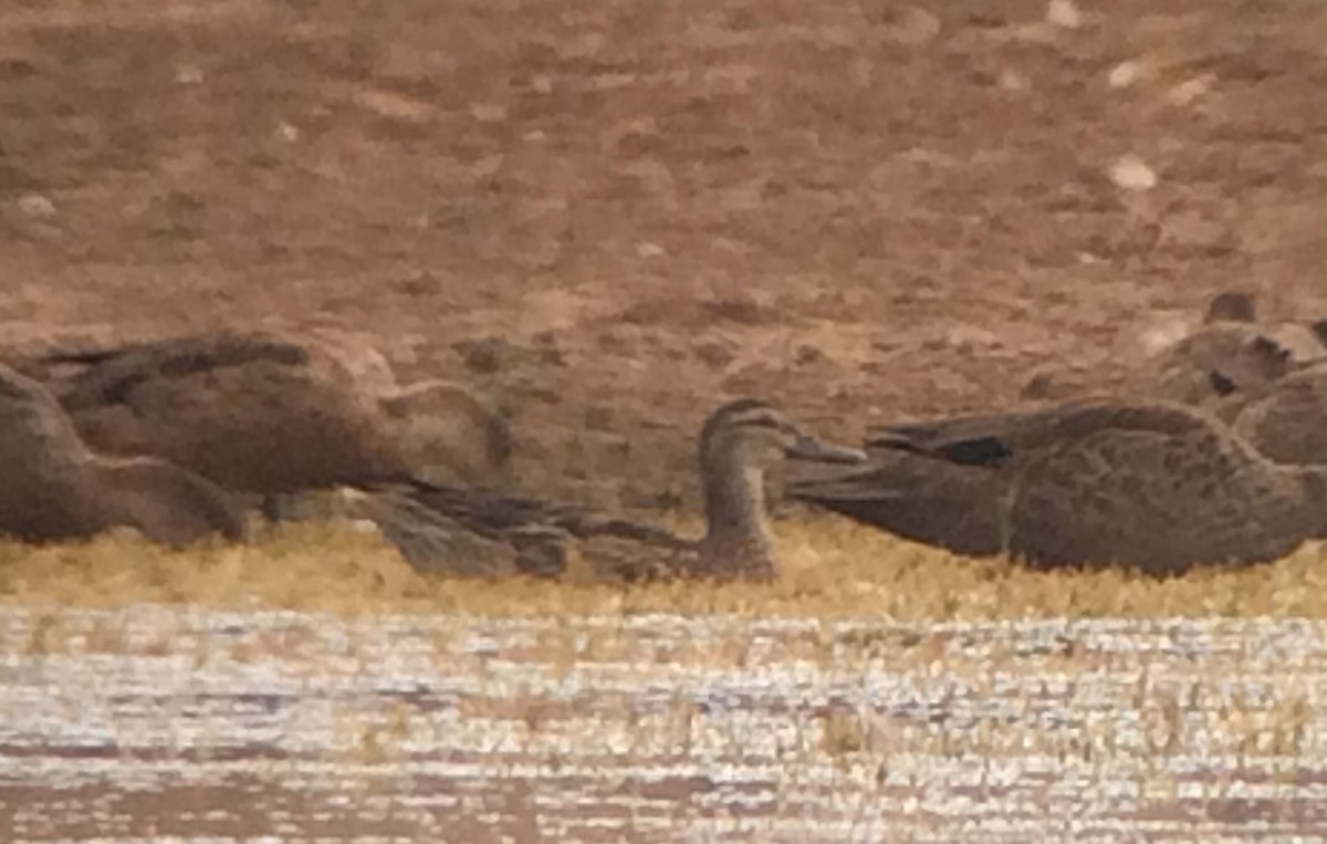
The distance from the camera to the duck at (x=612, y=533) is 165.4 centimeters.
